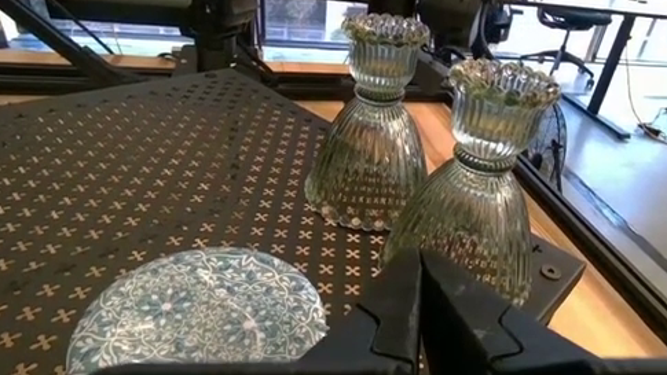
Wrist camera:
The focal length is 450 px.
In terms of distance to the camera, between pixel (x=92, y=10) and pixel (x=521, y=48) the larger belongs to pixel (x=521, y=48).
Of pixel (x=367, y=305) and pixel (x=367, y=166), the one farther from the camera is pixel (x=367, y=166).
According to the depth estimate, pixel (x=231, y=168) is 25 cm from the camera.
